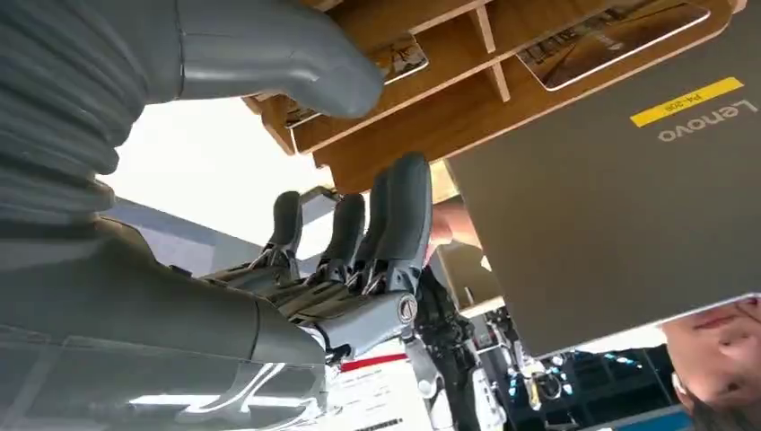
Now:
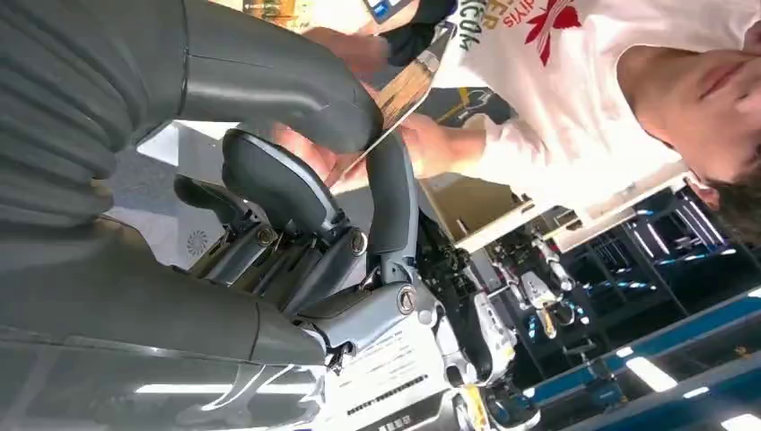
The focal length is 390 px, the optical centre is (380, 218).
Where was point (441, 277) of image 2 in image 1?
[444, 346]
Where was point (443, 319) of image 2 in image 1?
[441, 391]
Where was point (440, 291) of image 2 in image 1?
[441, 361]
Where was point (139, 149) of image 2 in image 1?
hidden
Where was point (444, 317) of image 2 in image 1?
[443, 390]
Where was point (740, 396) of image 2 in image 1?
out of view
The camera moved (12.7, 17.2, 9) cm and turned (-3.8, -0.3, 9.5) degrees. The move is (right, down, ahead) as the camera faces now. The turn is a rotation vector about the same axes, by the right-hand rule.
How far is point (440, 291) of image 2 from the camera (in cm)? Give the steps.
Same point in image 1: (441, 361)
Lens distortion: small
Corrected for the turn = (441, 361) rotated by (3.8, 0.3, -9.5) degrees = (462, 321)
Parallax in y = 321 - 291 = 30 px
Pixels from centre = 321 - 218 = 103 px
Depth = (focal length * move down - pixels from centre * move ahead) / parallax = (390 * 17.2 - 103 * 9) / 30 = (6708 - 927) / 30 = 5781 / 30 = 192.7 cm
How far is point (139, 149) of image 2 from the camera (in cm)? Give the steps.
Same point in image 1: hidden, so can't triangulate
Depth: about 154.1 cm
